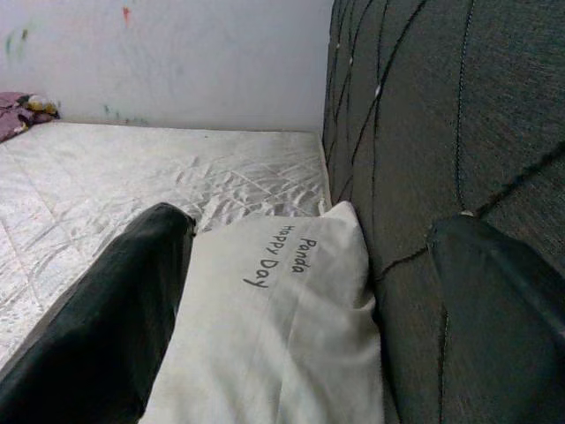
| measured depth of the spot at 295,285 | 16.5in. |
| measured depth of the spot at 504,117 | 8.0in. |
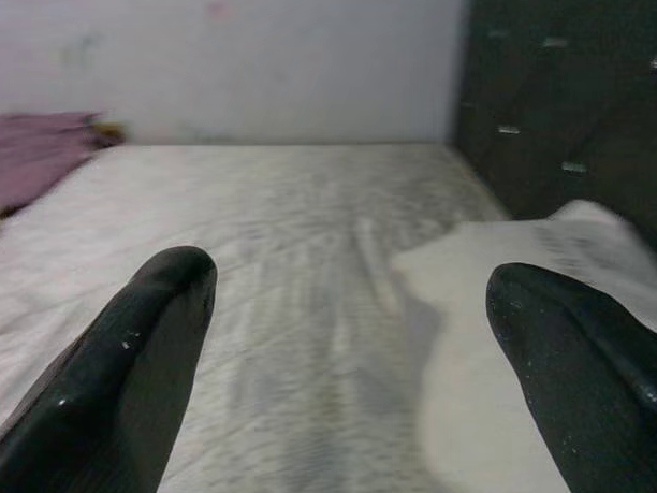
| measured depth of the spot at 374,404 | 20.8in. |
| measured depth of the spot at 305,209 | 38.2in. |
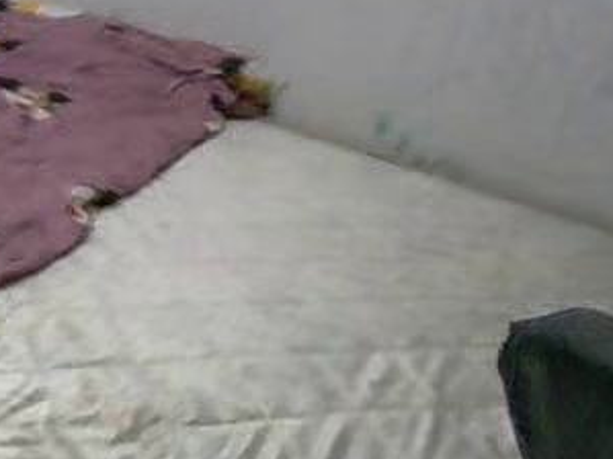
| measured depth of the spot at 439,427 | 31.4in. |
| measured depth of the spot at 472,396 | 33.9in. |
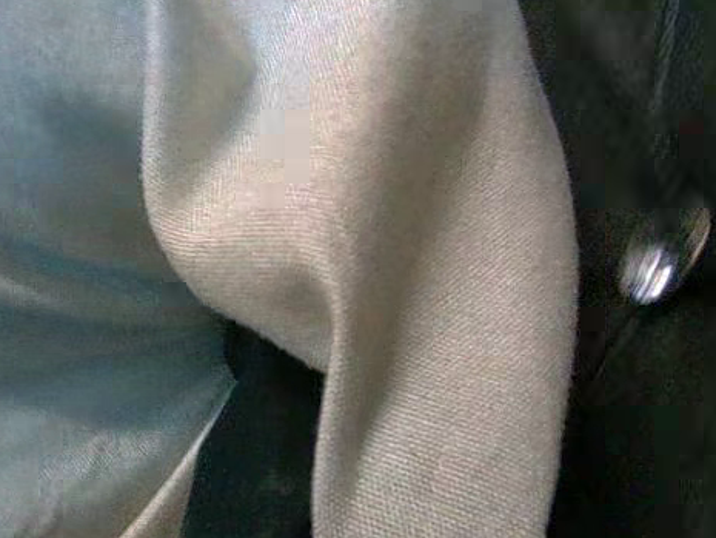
| measured depth of the spot at 179,207 | 2.4in. |
| measured depth of the spot at 45,492 | 3.2in. |
